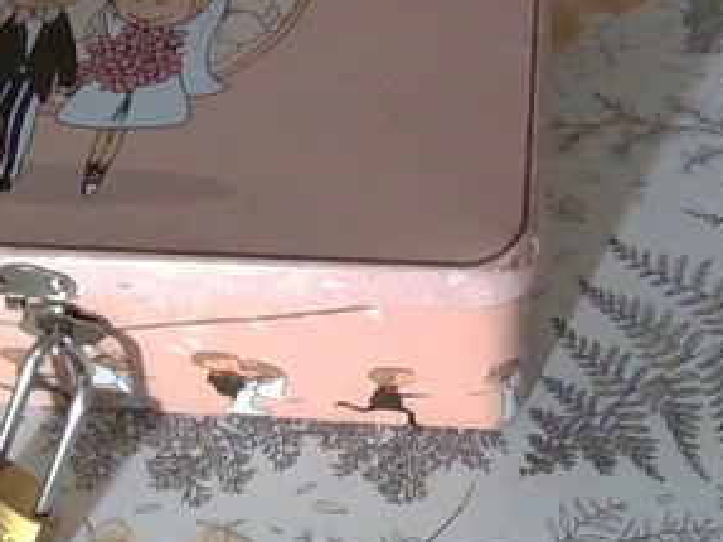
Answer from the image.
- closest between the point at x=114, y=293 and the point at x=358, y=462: The point at x=114, y=293
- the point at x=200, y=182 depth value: 246 mm
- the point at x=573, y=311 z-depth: 312 mm
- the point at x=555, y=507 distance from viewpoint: 275 mm
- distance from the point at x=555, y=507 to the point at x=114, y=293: 134 mm
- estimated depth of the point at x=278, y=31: 274 mm
